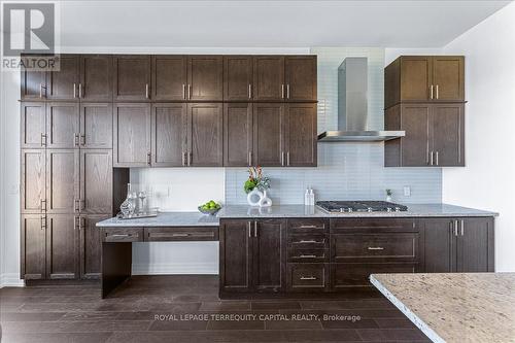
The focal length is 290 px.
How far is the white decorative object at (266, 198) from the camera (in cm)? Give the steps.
Endpoints: (264, 190), (264, 207)
Real size ≈ 19.9 cm
Size in the image = 207 - 190 = 17 px
Distance = focal length × real size / size in the image = 290 × 19.9 / 17 = 339.5 cm
